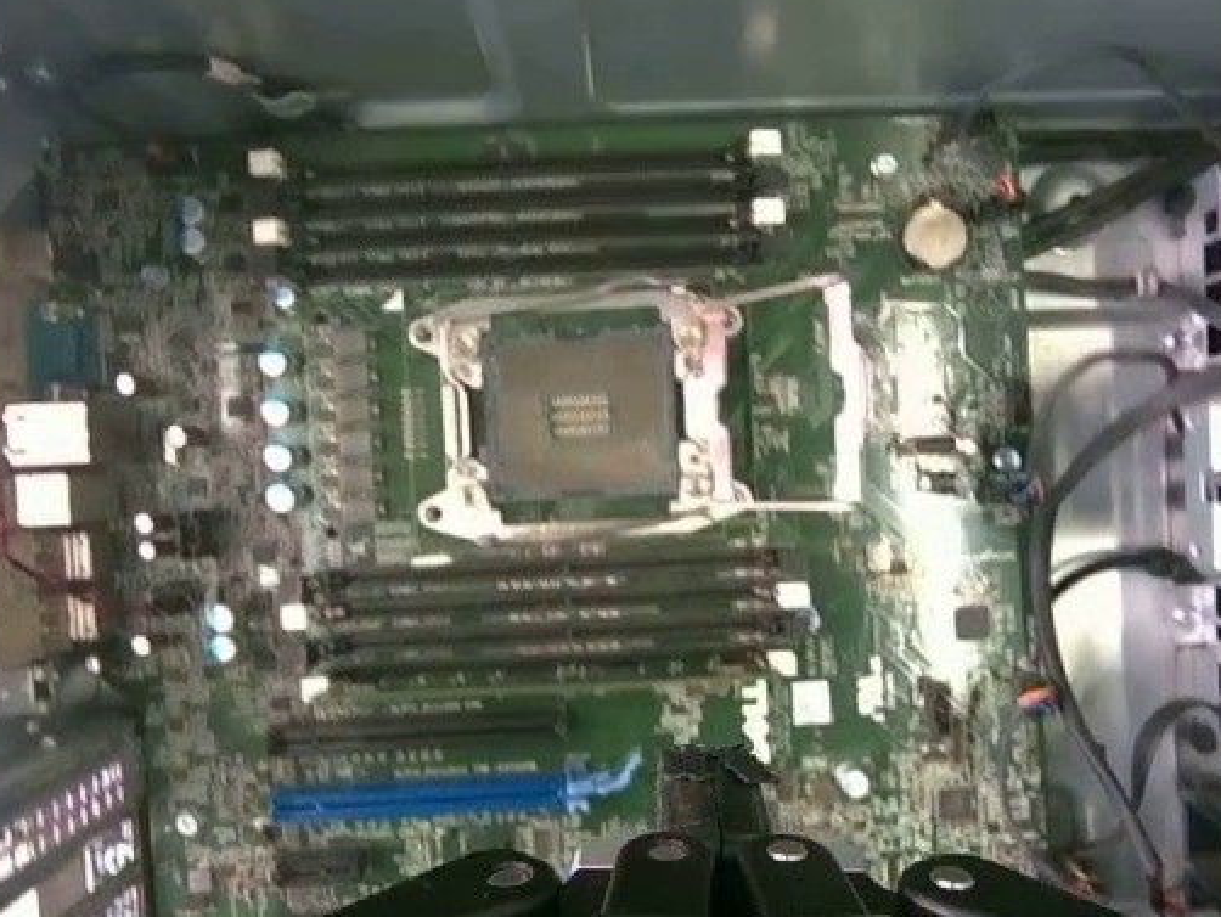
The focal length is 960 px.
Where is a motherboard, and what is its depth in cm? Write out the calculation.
Location: (514, 460)
Opposite edges: (73, 566), (1031, 497)
Span in pixels = √((1031 - 73)² + (566 - 497)²) = 960 px
Physical span ≈ 29.0 cm
Depth = focal length · physical span / span in pixels = 960 · 29.0 / 960 = 29.0 cm
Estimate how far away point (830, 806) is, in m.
0.305
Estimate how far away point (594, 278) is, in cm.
29.7
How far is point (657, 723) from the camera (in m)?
0.303
